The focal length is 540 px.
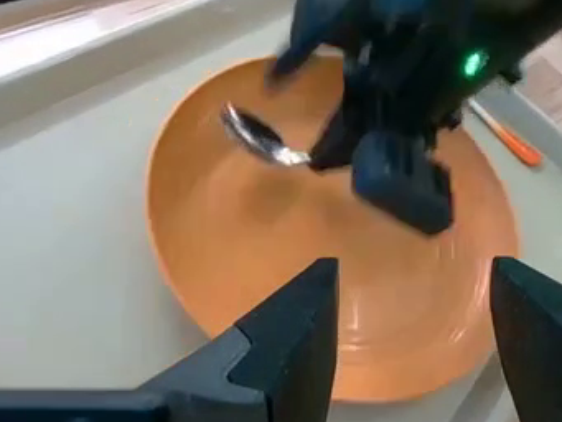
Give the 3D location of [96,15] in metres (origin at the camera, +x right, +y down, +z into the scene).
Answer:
(-0.133, -0.143, 0.412)

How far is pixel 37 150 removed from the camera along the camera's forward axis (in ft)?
1.137

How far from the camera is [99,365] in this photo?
11.53 inches

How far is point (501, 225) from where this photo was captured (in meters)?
0.353

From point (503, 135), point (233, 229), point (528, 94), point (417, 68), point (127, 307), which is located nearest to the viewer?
point (417, 68)

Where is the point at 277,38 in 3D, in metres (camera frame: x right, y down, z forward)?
(-0.002, -0.143, 0.445)

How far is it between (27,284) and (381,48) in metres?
0.219

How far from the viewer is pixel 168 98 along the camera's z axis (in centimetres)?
38.9

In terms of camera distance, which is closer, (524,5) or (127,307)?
(524,5)

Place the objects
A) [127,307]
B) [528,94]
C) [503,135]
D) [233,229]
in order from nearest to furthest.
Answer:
[127,307], [233,229], [503,135], [528,94]

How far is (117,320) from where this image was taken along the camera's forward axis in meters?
0.306

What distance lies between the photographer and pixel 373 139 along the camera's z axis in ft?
0.802

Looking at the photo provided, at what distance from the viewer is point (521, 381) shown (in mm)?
85

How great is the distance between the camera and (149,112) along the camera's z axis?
1.241ft

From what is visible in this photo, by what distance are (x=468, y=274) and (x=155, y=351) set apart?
0.198 metres

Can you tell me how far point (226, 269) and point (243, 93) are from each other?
125 millimetres

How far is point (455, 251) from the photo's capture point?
1.180 ft

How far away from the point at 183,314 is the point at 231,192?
0.083 m

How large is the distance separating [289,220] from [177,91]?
0.127 metres

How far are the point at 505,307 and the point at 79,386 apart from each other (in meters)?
0.248

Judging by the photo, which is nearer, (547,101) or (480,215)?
(480,215)

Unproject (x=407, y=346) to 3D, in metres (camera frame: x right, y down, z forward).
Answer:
(0.078, 0.083, 0.321)

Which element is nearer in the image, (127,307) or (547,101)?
(127,307)
